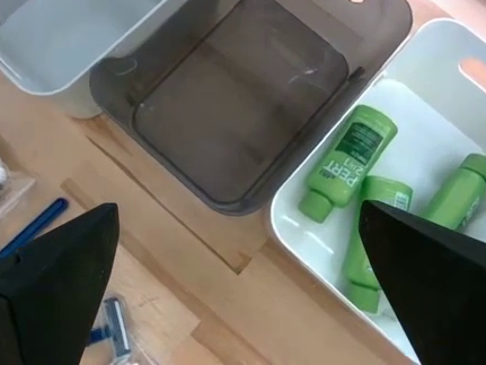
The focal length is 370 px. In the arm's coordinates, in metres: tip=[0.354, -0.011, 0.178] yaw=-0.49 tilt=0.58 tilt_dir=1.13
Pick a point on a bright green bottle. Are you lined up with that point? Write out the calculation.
Bright green bottle: pixel (452, 207)
Going straight down, the gripper lands at: (234, 234)
Gap right in the picture: about 0.158 m
Gap up in the picture: about 0.018 m
Picture right, in the arm's axes = (cos(yaw), sin(yaw)) = (cos(-0.49), sin(-0.49)) = (0.882, -0.471)
Picture up, in the arm's axes = (-sin(yaw), cos(yaw)) = (0.471, 0.882)
Move = gap right * picture right + gap up * picture up = 0.158 * (0.882, -0.471) + 0.018 * (0.471, 0.882) = (0.148, -0.059) m
Goal = tip + move = (0.354, -0.011) + (0.148, -0.059) = (0.502, -0.070) m
Length of the move = sqrt(0.148^2 + (-0.059)^2) = 0.159 m
Lined up (within 0.02 m)? 0.159 >= 0.02, so no
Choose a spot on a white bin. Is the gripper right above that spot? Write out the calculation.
White bin: pixel (454, 122)
Going straight down, the gripper lands at: (234, 234)
Gap right in the picture: about 0.187 m
Gap up in the picture: about 0.092 m
Picture right, in the arm's axes = (cos(yaw), sin(yaw)) = (cos(-0.49), sin(-0.49)) = (0.882, -0.471)
Picture up, in the arm's axes = (-sin(yaw), cos(yaw)) = (0.471, 0.882)
Move = gap right * picture right + gap up * picture up = 0.187 * (0.882, -0.471) + 0.092 * (0.471, 0.882) = (0.208, -0.007) m
Goal = tip + move = (0.354, -0.011) + (0.208, -0.007) = (0.562, -0.018) m
Length of the move = sqrt(0.208^2 + (-0.007)^2) = 0.208 m
Lined up (within 0.02 m)? 0.208 >= 0.02, so no
